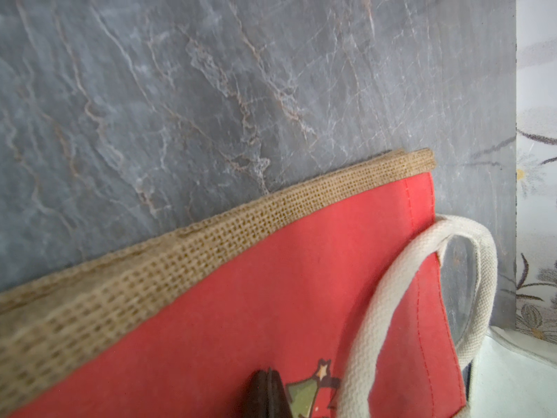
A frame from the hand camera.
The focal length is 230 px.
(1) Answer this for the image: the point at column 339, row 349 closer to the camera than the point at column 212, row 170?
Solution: No
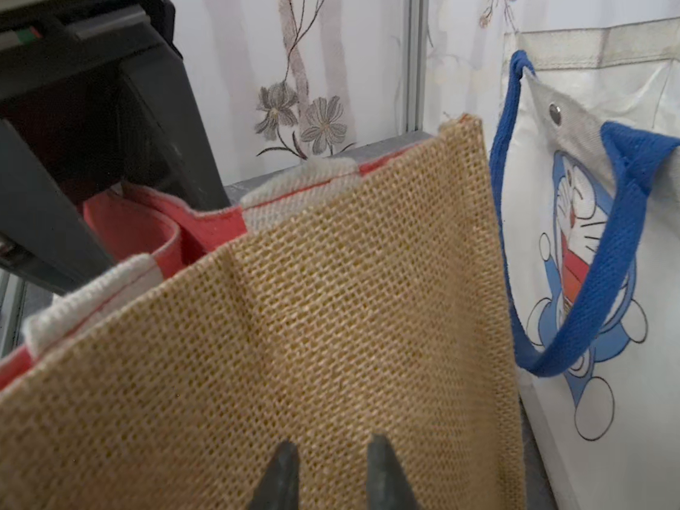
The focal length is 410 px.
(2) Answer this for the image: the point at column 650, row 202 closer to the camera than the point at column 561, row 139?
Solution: Yes
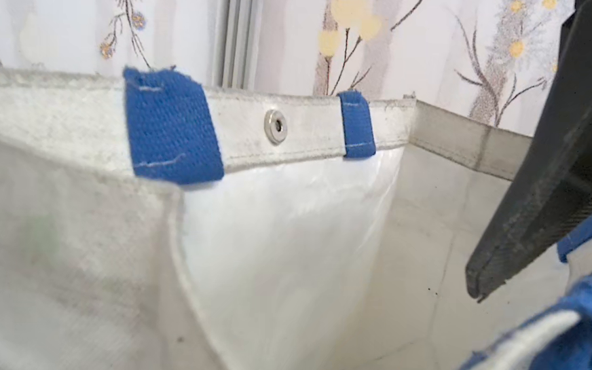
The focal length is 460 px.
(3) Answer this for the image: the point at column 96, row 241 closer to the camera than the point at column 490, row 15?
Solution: Yes
